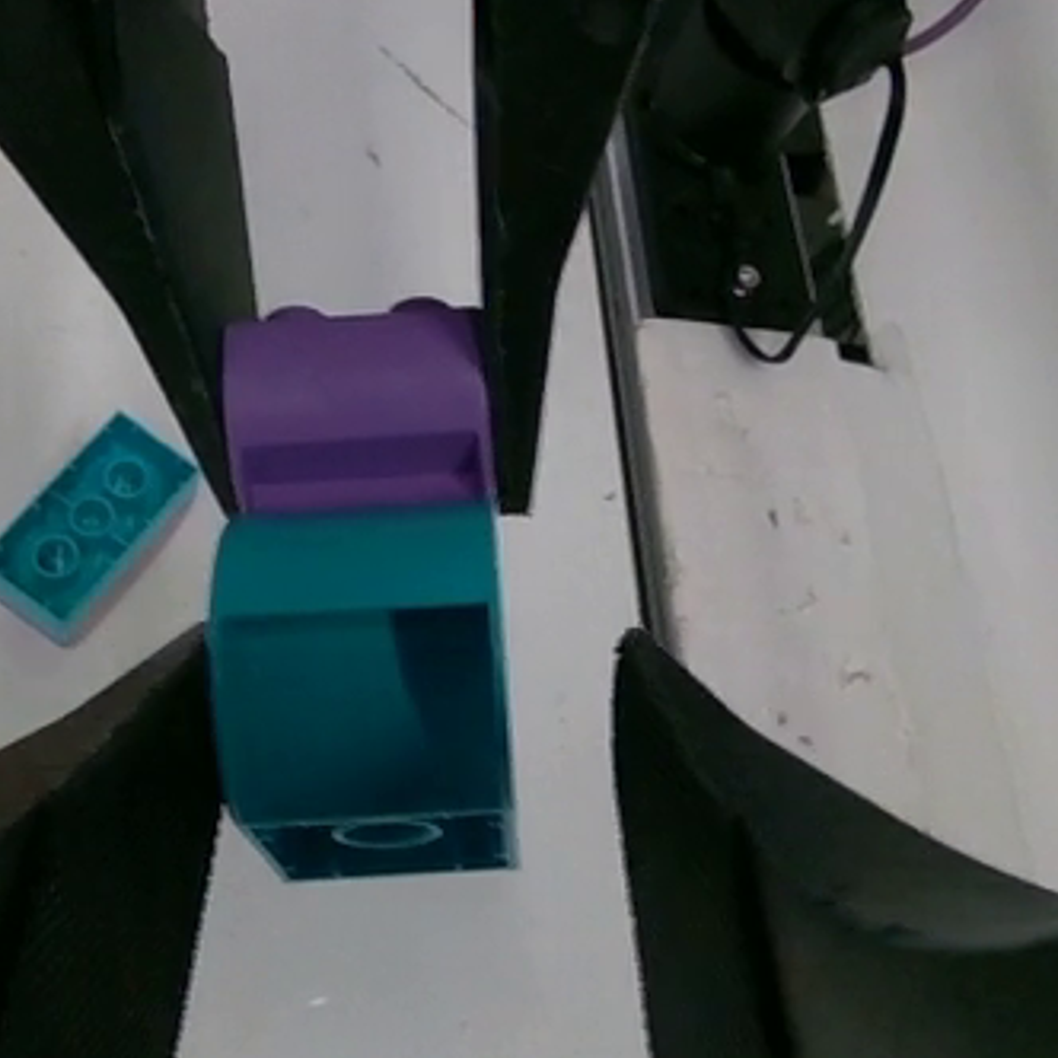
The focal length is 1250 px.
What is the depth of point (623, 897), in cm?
41.0
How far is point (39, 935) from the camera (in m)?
0.086
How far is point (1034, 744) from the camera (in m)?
0.491
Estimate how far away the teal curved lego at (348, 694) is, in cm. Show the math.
Real size ≈ 3.1 cm
Edge pixels: (214, 702), (504, 685)
Size in pixels = sqrt((504 - 214)^2 + (702 - 685)^2) = 290 px
Distance = focal length * real size / size in pixels = 1250 * 3.1 / 290 = 13.4 cm
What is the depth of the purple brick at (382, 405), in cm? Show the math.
Real size ≈ 3.1 cm
Edge pixels: (229, 414), (486, 399)
Size in pixels = sqrt((486 - 229)^2 + (414 - 399)^2) = 257 px
Distance = focal length * real size / size in pixels = 1250 * 3.1 / 257 = 15.1 cm
